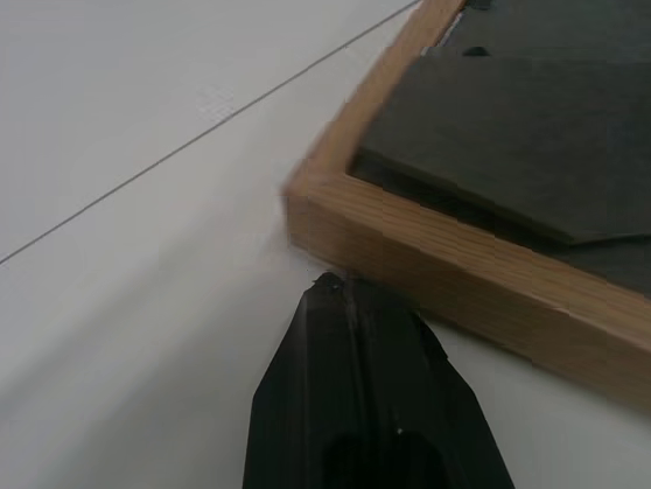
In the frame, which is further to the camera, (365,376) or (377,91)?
(377,91)

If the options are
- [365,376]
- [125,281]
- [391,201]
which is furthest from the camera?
[125,281]

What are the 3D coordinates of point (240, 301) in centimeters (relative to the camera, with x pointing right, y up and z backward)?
(-1.9, -1.3, -10.2)

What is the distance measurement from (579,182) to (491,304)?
0.084 ft

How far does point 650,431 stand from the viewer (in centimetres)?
8.6

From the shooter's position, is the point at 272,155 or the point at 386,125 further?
the point at 272,155

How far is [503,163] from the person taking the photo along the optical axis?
0.08m

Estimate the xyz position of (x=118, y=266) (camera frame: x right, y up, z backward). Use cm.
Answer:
(-5.0, -0.5, -11.0)

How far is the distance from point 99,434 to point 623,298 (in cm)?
9.8

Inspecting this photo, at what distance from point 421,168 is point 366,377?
38 mm

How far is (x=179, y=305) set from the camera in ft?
0.34

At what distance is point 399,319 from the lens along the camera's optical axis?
7.0 cm

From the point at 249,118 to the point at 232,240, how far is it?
0.04 m

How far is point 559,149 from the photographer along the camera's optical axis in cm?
8.3

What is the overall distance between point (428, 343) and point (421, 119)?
1.71 inches

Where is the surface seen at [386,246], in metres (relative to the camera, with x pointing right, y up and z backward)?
(0.011, 0.000, -0.082)

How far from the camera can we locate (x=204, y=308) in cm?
10.2

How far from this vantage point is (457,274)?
0.08 meters

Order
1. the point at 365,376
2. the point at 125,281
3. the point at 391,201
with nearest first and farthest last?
the point at 365,376
the point at 391,201
the point at 125,281

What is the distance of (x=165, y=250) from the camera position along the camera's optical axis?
111 mm

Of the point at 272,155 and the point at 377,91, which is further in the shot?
the point at 272,155

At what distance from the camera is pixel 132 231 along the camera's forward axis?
0.12 meters
